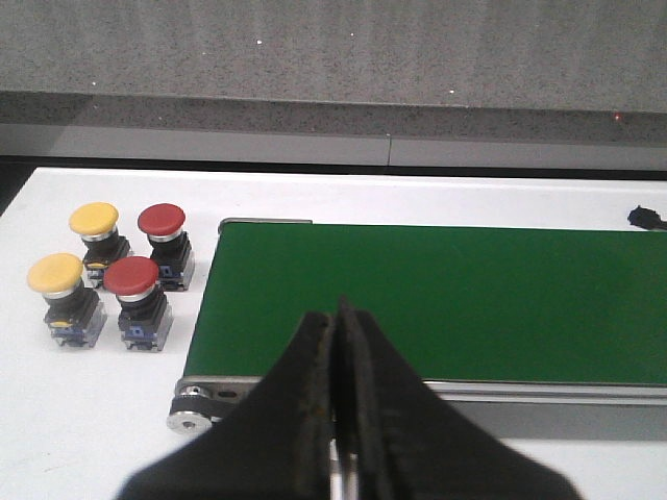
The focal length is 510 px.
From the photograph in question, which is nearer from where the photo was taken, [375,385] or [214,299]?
[375,385]

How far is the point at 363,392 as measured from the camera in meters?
0.084

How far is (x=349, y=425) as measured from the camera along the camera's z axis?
0.101 m

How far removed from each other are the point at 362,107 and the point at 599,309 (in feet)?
0.996

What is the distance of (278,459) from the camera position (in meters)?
0.062

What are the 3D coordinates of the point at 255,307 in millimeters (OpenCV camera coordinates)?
(-57, 58, 369)

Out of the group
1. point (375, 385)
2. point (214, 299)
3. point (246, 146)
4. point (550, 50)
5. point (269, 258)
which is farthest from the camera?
point (550, 50)

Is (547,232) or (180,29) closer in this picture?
(547,232)

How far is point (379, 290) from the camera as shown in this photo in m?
0.384

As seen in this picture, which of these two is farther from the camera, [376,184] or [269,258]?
[376,184]

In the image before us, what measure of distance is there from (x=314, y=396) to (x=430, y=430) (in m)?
0.019

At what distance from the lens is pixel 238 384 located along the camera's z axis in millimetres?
324

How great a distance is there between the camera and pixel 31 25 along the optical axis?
0.669 meters

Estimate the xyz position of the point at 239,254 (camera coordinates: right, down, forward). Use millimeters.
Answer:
(-76, 22, 409)

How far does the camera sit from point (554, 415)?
349mm

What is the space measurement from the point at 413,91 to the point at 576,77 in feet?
0.656

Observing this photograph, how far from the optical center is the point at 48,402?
1.255ft

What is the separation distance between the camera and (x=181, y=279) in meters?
0.460

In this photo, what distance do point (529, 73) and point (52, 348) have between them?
1.868 feet

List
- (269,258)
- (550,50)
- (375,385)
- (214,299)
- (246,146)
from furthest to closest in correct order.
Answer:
(550,50) → (246,146) → (269,258) → (214,299) → (375,385)

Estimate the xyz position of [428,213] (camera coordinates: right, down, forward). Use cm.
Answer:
(10.4, -1.5, 56.0)

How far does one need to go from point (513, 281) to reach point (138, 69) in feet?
1.520

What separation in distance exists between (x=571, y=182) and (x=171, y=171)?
1.551ft
